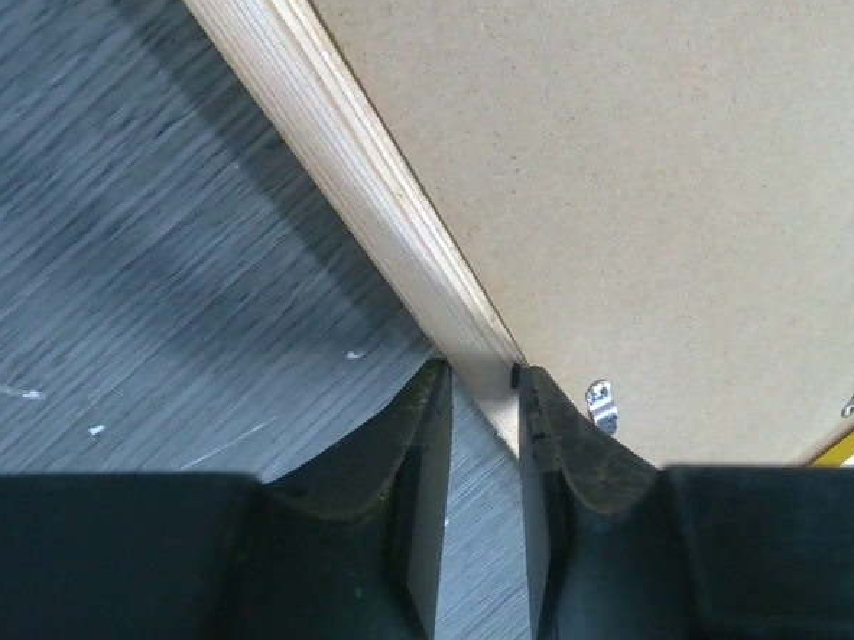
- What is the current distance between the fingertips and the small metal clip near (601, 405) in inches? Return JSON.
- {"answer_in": 2.3}
